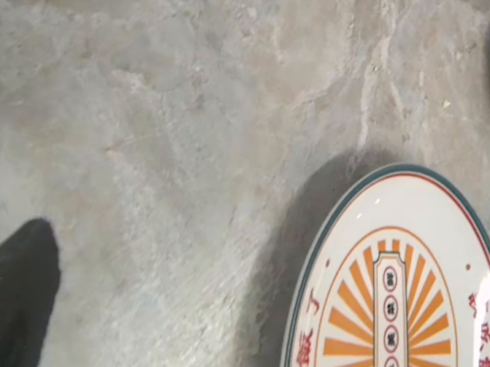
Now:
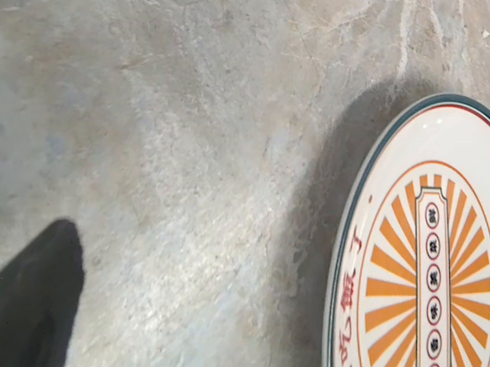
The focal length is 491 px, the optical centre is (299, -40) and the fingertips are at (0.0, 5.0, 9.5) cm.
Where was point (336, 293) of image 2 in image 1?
[292, 351]
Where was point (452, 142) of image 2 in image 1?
[409, 209]
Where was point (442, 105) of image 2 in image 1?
[397, 174]
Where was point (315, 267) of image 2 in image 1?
[276, 327]
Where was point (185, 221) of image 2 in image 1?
[157, 284]
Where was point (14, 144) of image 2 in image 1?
[15, 217]
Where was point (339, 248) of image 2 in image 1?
[294, 308]
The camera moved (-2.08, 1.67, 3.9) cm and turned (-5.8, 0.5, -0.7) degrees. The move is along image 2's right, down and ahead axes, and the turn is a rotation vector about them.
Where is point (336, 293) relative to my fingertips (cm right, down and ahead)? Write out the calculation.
Match in image 1: (292, 351)
Lens distortion: small
Corrected for the turn = (292, 351) rotated by (5.8, -0.5, 0.7) degrees = (284, 276)
Shift in x = 284 − 336 = -52 px
Pixels from centre = 284 − 299 = -15 px
Depth = (focal length × move right − pixels from centre × move ahead) ÷ shift = (491 × (-2.08) − (-15) × 3.9) ÷ (-52) = (-1021.28 − (-58.5)) ÷ (-52) = -962.78 ÷ (-52) = 18.5 cm
Right of the camera ≈ 1.4 cm
Down from the camera ≈ 11.8 cm
From the fingertips = (right, down, depth) − fingertips = (1.4, 11.8, 18.5) − (0.0, 5.0, 9.5) = (1.4, 6.8, 9.0) cm
Would the fingertips close on that exact spot? no
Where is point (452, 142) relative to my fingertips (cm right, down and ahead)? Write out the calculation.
Match in image 1: (409, 209)
Lens distortion: small
Corrected for the turn = (409, 209) rotated by (5.8, -0.5, 0.7) degrees = (397, 150)
Shift in x = 397 − 452 = -55 px
Pixels from centre = 397 − 299 = 98 px
Depth = (focal length × move right − pixels from centre × move ahead) ÷ shift = (491 × (-2.08) − 98 × 3.9) ÷ (-55) = (-1021.28 − 382.2) ÷ (-55) = -1403.48 ÷ (-55) = 25.5 cm
Right of the camera ≈ 8.0 cm
Down from the camera ≈ 8.9 cm
From the fingertips = (right, down, depth) − fingertips = (8.0, 8.9, 25.5) − (0.0, 5.0, 9.5) = (8.0, 3.9, 16.0) cm
Would the fingertips close on that exact spot? no
